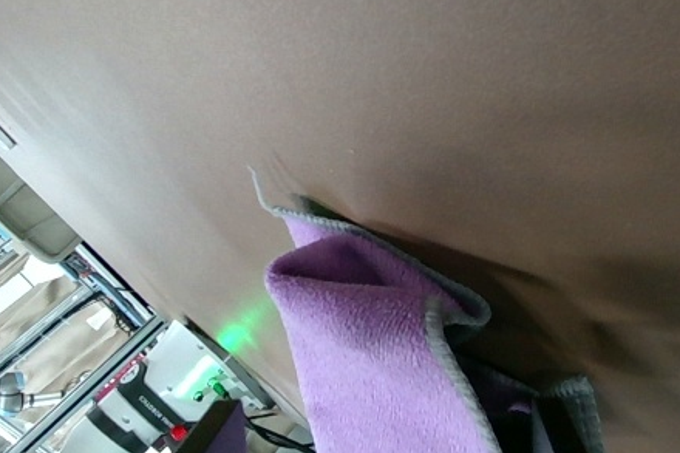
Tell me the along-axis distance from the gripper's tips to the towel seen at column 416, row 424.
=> approx. 2.3 cm
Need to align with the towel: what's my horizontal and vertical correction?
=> 0.7 cm right and 1.5 cm down
